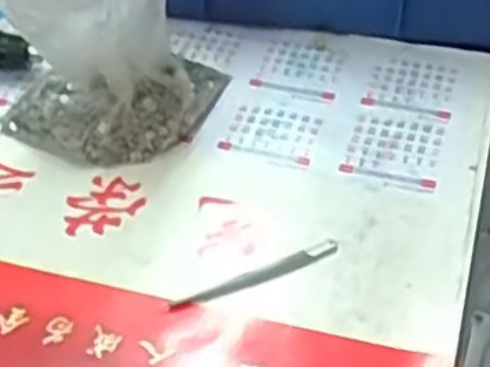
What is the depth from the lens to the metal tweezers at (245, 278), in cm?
46.5
